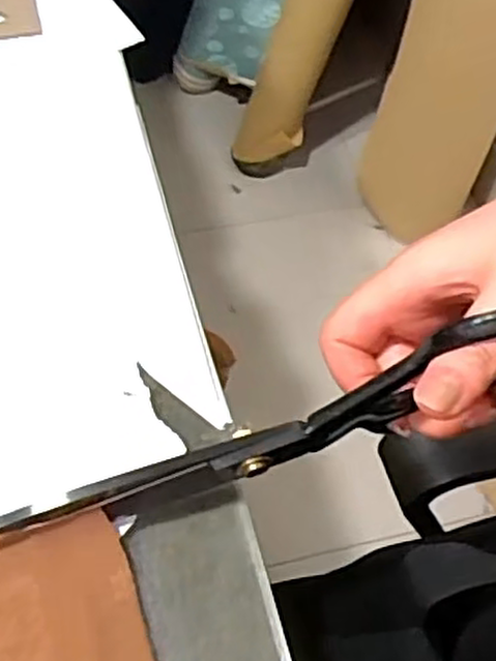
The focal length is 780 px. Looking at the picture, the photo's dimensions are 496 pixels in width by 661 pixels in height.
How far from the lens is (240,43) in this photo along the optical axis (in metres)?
1.44

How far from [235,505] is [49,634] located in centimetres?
9.0

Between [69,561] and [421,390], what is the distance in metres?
0.15

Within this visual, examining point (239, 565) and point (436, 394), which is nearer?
point (436, 394)

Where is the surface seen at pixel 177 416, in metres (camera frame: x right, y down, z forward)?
(-0.031, 0.038, 0.343)

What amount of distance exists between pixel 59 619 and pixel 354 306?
16.7 centimetres

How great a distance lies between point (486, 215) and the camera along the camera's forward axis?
0.990 feet

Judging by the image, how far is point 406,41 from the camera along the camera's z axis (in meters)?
1.20

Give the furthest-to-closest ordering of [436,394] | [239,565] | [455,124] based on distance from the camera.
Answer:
[455,124] > [239,565] > [436,394]

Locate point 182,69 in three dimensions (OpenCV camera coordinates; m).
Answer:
(-0.130, -0.517, 1.560)

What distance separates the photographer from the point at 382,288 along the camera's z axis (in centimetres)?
31.2

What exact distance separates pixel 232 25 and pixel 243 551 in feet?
4.13

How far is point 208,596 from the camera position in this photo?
0.30 metres

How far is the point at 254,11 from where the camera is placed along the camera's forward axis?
4.544ft

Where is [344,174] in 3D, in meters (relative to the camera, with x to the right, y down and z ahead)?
(0.179, -0.291, 1.471)

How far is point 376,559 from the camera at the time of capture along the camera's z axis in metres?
0.50

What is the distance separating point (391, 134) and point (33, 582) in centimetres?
114.0

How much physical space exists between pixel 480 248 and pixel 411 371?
52 mm

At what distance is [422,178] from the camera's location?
135.2 centimetres

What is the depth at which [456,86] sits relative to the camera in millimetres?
1252

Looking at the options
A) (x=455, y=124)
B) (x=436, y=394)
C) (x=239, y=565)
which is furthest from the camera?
(x=455, y=124)

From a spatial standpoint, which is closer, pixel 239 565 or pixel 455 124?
pixel 239 565
